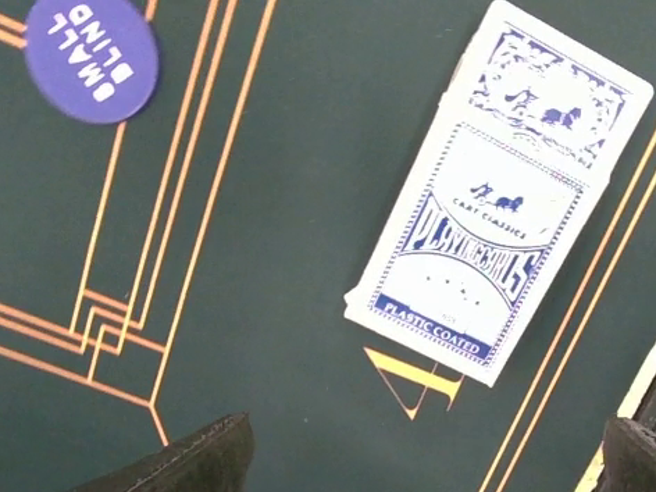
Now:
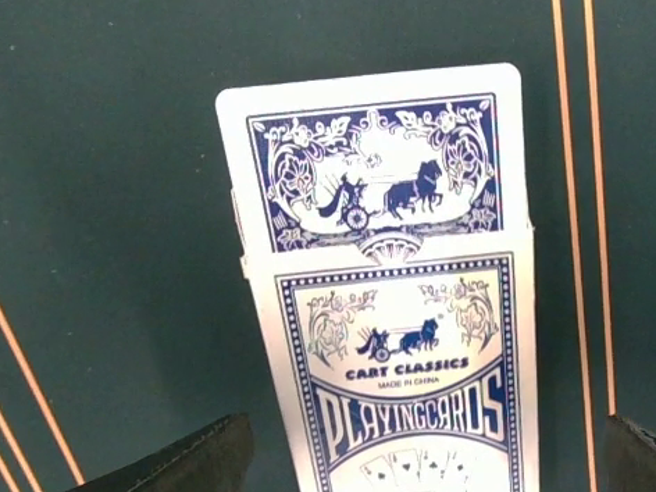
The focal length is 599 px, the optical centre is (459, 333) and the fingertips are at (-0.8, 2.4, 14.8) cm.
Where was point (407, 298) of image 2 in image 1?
[518, 175]
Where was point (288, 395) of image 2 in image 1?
[411, 189]
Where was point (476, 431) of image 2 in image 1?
[502, 284]
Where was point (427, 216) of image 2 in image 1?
[558, 137]
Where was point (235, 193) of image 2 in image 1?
[465, 55]
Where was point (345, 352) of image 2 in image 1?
[462, 185]
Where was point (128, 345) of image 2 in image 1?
[322, 106]
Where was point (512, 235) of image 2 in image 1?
[595, 177]
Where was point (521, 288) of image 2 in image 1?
[581, 212]
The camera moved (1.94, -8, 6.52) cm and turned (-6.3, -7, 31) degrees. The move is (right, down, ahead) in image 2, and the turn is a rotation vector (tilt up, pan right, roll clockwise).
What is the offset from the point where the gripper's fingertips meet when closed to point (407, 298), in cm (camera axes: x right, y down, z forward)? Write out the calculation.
Match in image 1: (518, 175)
Lens distortion: small
Corrected for the turn = (518, 175) rotated by (6.3, 7, -31) degrees = (480, 75)
Disparity in y = 75 − 298 = -223 px
Pixels from centre = 75 − 333 = -258 px
Depth = (focal length × move down − pixels from centre × move ahead) ÷ disparity = (599 × (-8) − (-258) × 6.52) ÷ (-223) = (-4792 − (-1682.16)) ÷ (-223) = -3109.84 ÷ (-223) = 13.9 cm
Right of the camera = (x − centre x) × depth ÷ focal length = (407 − 459) × 13.9 ÷ 599 = -1.2 cm
Down from the camera = (y − centre y) × depth ÷ focal length = (298 − 333) × 13.9 ÷ 599 = -0.8 cm
Offset = (right, down, depth) − fingertips = (-1.2, -0.8, 13.9) − (-0.8, 2.4, 14.8) = (-0.4, -3.2, -0.9) cm
Between the fingers? no
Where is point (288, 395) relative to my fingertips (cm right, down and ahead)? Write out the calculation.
Match in image 1: (411, 189)
Lens distortion: small
Corrected for the turn = (411, 189) rotated by (6.3, 7, -31) degrees = (394, 150)
Disparity in y = 150 − 395 = -245 px
Pixels from centre = 150 − 333 = -183 px
Depth = (focal length × move down − pixels from centre × move ahead) ÷ disparity = (599 × (-8) − (-183) × 6.52) ÷ (-245) = (-4792 − (-1193.16)) ÷ (-245) = -3598.84 ÷ (-245) = 14.7 cm
Right of the camera = (x − centre x) × depth ÷ focal length = (288 − 459) × 14.7 ÷ 599 = -4.2 cm
Down from the camera = (y − centre y) × depth ÷ focal length = (395 − 333) × 14.7 ÷ 599 = 1.5 cm
Offset = (right, down, depth) − fingertips = (-4.2, 1.5, 14.7) − (-0.8, 2.4, 14.8) = (-3.4, -0.9, -0.1) cm
Between the fingers? maybe
